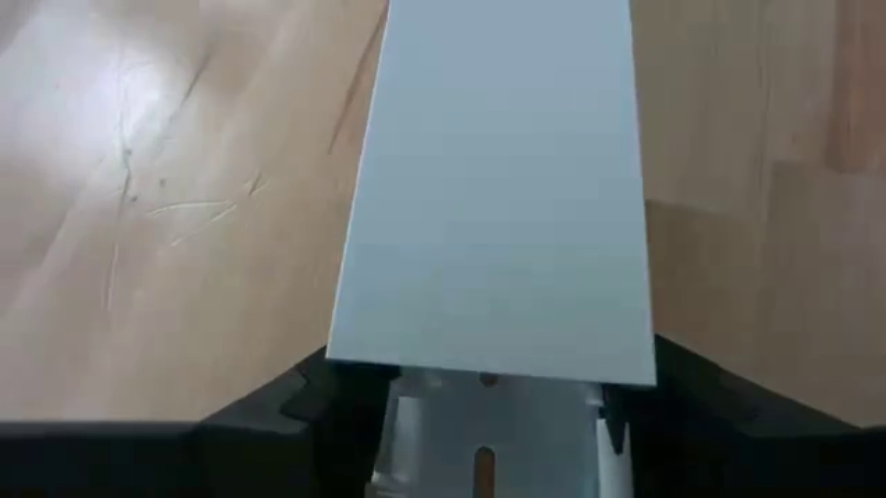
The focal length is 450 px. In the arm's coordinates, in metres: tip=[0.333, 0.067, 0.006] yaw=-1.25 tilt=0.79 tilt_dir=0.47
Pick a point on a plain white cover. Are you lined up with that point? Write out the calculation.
Plain white cover: at (493, 281)
Going straight down, the gripper lands at: (488, 330)
Offset right in the picture ≈ 0.004 m
Offset up in the picture ≈ -0.001 m
Picture right, in the arm's axes = (cos(yaw), sin(yaw)) = (cos(-1.25), sin(-1.25)) = (0.315, -0.949)
Picture up, in the arm's axes = (-sin(yaw), cos(yaw)) = (0.949, 0.315)
Move = offset right × picture right + offset up × picture up = 0.004 × (0.315, -0.949) + (-0.001) × (0.949, 0.315) = (0.000, -0.004) m
New position = tip + move = (0.333, 0.067) + (0.000, -0.004) = (0.333, 0.063) m
Distance to move = √(0.000² + (-0.004)²) = 0.004 m
Lined up (within 0.02 m)? 0.004 < 0.02, so yes
